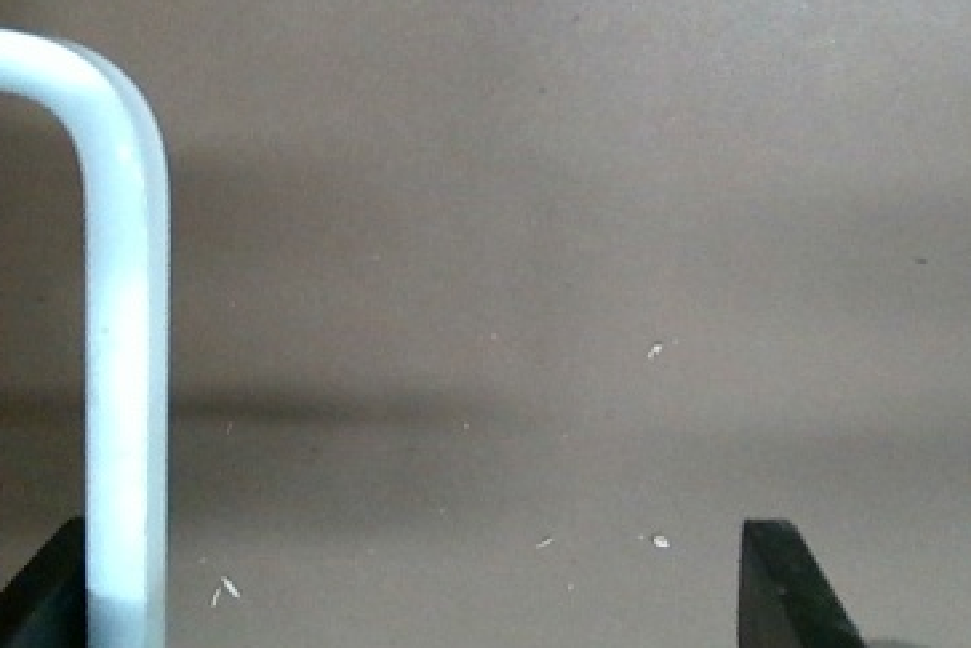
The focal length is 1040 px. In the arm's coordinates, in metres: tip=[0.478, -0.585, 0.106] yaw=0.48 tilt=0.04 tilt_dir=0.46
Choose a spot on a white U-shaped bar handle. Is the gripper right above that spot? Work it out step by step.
White U-shaped bar handle: pixel (70, 81)
Going straight down, the gripper lands at: (449, 384)
Error right in the image ≈ -0.040 m
Error up in the image ≈ 0.079 m
Image right, in the arm's axes = (cos(yaw), sin(yaw)) = (cos(0.48), sin(0.48)) = (0.887, 0.462)
Image up, in the arm's axes = (-sin(yaw), cos(yaw)) = (-0.462, 0.887)
Move = error right × image right + error up × image up = -0.040 × (0.887, 0.462) + 0.079 × (-0.462, 0.887) = (-0.072, 0.052) m
Target = tip + move = (0.478, -0.585) + (-0.072, 0.052) = (0.406, -0.533) m
Length of the move = √((-0.072)² + 0.052²) = 0.089 m
Lined up (within 0.02 m)? 0.089 ≥ 0.02, so no
